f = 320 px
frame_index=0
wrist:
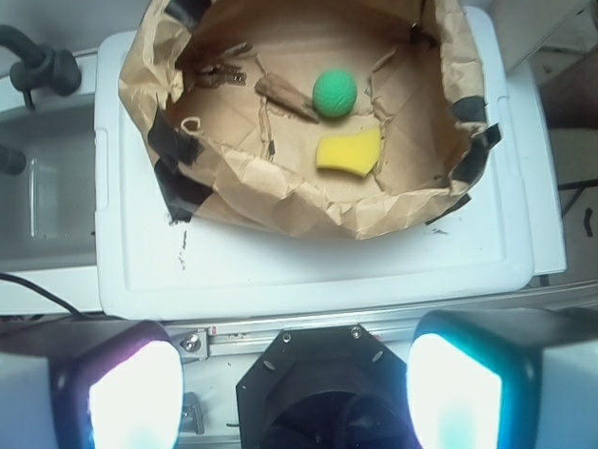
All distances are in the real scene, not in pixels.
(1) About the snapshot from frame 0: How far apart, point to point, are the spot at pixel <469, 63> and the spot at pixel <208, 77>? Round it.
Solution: ~23 cm
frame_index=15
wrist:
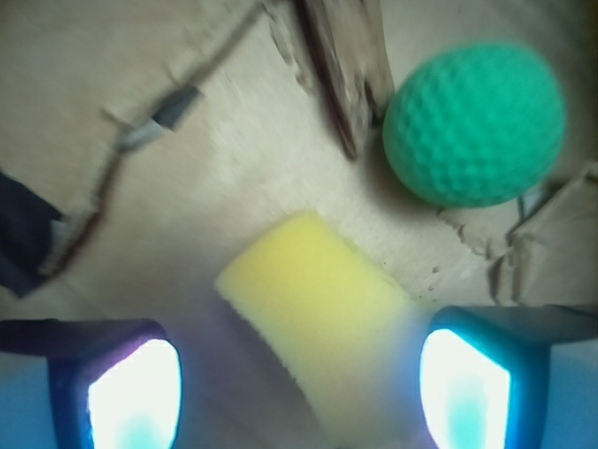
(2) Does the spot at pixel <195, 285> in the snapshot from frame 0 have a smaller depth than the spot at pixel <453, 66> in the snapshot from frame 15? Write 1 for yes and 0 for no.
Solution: 0
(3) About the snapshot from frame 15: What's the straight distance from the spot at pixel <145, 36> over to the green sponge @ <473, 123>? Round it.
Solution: ~9 cm
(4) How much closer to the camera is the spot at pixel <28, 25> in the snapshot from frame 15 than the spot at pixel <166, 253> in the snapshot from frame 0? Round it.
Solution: 24 cm
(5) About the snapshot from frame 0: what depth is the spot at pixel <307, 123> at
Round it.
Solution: ~30 cm
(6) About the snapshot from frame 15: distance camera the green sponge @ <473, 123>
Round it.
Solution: ~6 cm
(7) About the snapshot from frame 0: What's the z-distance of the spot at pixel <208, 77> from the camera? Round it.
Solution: ~30 cm
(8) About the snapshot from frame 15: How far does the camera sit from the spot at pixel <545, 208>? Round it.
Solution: ~10 cm
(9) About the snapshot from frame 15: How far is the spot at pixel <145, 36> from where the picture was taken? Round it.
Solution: ~8 cm
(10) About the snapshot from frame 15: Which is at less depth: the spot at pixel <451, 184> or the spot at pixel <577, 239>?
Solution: the spot at pixel <451, 184>
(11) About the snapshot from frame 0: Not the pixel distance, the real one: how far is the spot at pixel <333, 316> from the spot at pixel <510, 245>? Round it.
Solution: ~20 cm
